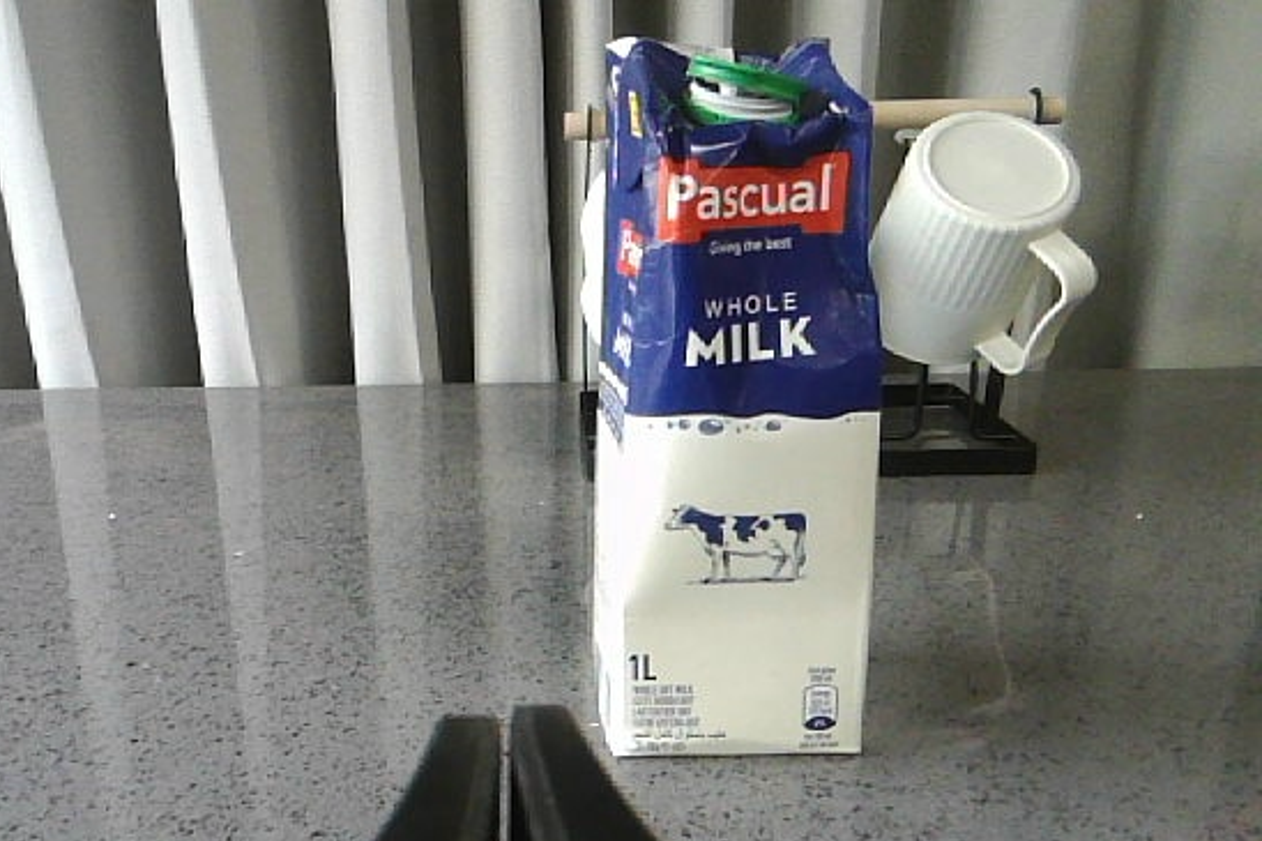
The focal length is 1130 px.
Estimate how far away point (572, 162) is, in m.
0.73
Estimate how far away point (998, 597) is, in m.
0.44
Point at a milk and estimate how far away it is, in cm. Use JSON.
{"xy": [738, 415], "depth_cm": 29.2}
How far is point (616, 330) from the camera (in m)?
0.34
